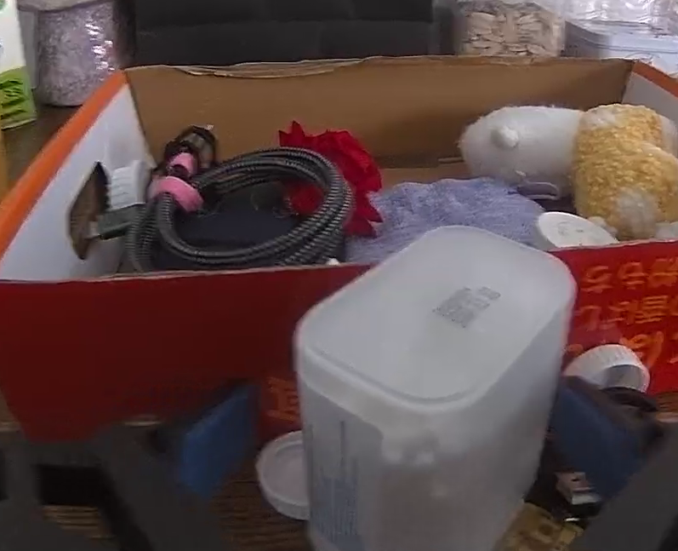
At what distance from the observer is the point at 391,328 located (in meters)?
0.118

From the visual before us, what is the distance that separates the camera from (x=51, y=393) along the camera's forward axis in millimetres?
177

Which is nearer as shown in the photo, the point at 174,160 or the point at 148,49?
the point at 174,160

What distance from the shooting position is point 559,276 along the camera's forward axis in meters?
0.131

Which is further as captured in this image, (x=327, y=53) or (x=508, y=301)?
(x=327, y=53)

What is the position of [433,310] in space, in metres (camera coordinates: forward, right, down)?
(0.122, 0.018, 0.007)

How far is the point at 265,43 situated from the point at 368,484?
0.461 m

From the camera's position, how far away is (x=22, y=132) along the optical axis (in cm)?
47.7

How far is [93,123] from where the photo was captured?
0.913ft

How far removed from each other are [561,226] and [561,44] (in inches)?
13.37

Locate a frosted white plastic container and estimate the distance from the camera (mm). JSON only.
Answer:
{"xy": [432, 396], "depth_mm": 105}

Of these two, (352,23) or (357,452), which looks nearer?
(357,452)

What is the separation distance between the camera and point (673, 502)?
0.227 ft

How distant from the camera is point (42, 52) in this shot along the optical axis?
0.504 metres

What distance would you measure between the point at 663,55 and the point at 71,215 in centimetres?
51.3

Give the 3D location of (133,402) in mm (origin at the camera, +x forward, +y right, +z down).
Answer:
(181, -62, 38)

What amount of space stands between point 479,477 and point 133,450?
65mm

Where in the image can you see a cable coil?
(241, 209)

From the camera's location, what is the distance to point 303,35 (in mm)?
503

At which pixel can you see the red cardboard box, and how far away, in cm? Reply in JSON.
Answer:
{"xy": [139, 345], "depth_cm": 16.7}
